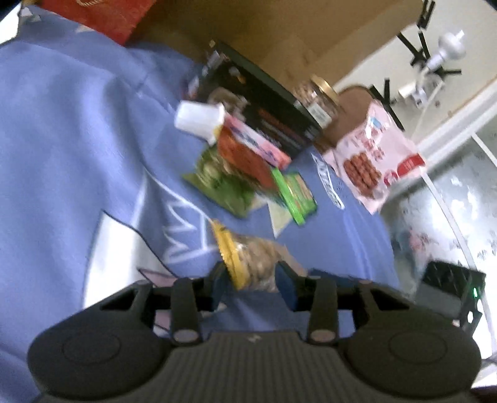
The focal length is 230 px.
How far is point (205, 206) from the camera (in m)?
0.18
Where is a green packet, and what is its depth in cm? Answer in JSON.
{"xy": [213, 177], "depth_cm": 20.0}
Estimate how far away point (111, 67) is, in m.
0.18
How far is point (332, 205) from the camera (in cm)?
40.6
